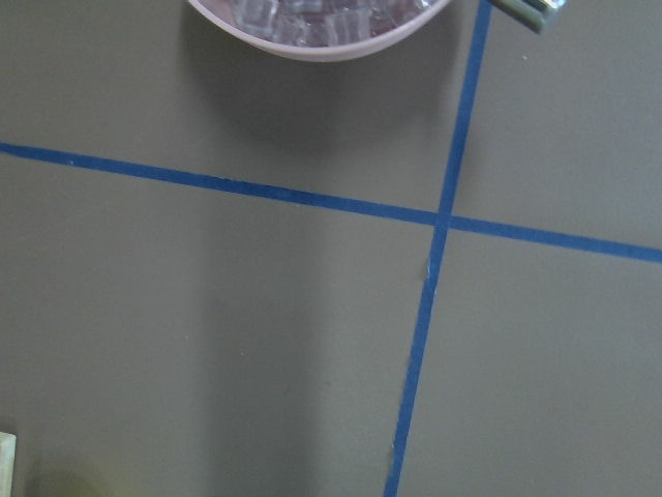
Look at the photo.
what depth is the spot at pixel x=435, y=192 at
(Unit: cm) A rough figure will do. 35 centimeters
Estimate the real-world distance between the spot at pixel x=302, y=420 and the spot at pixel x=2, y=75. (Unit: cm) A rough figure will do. 36 centimeters
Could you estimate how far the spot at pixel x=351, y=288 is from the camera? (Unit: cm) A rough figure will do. 36 centimeters
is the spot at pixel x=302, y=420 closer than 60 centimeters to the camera yes
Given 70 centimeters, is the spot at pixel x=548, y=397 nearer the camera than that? yes
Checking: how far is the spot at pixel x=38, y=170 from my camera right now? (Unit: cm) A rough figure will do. 37 centimeters
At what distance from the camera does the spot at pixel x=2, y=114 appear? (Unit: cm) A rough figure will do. 37 centimeters
